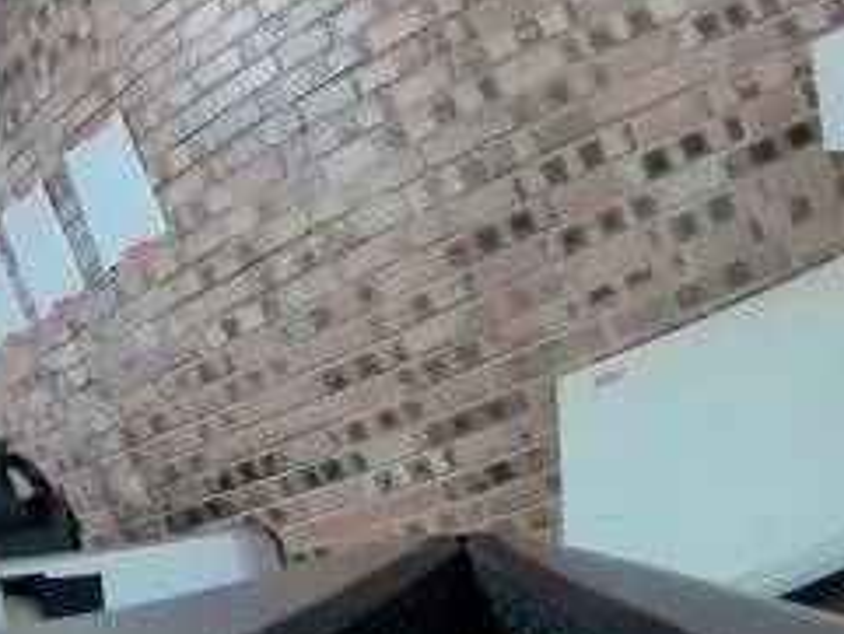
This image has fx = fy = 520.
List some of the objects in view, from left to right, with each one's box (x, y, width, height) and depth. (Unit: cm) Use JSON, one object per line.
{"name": "white paper sheet", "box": [0, 186, 84, 133], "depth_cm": 111.7}
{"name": "white paper sheet", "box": [67, 112, 101, 158], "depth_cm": 106.1}

